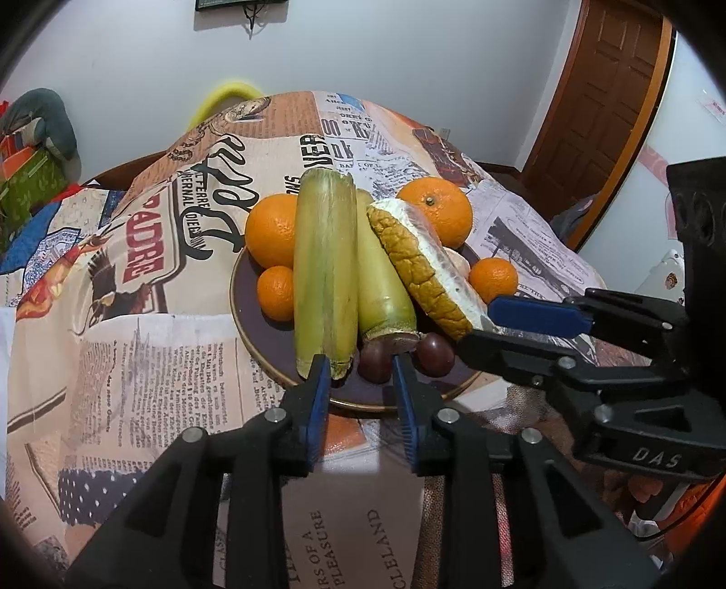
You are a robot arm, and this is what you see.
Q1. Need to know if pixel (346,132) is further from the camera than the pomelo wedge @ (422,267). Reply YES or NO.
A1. YES.

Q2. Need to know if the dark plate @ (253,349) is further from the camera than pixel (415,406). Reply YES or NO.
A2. YES.

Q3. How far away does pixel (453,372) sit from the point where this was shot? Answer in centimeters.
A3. 15.6 centimeters or so.

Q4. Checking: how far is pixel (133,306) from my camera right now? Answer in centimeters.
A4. It's 14.5 centimeters away.

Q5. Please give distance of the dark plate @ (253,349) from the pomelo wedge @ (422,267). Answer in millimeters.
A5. My estimate is 102 millimeters.

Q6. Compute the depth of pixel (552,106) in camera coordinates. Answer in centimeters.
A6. 138.0 centimeters from the camera.

